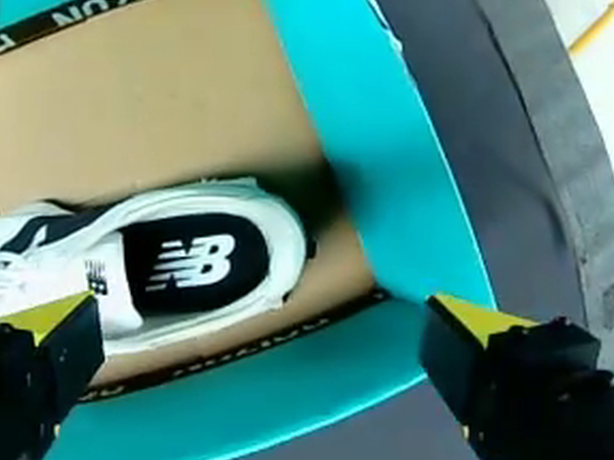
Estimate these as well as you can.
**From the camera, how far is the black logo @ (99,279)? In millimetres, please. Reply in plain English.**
The black logo @ (99,279) has a depth from the camera of 211 millimetres.

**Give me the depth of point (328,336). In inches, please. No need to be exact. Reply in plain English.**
Point (328,336) sits 11 inches from the camera.

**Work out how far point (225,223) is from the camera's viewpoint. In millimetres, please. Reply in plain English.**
Point (225,223) has a depth from the camera of 270 millimetres.

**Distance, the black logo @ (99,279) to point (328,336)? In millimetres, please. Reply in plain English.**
distance from the black logo @ (99,279) to point (328,336) is roughly 142 millimetres

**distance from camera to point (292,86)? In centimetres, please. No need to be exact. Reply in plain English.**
Point (292,86) lies at roughly 32 centimetres from the camera.

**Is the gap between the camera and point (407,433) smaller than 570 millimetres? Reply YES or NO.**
YES

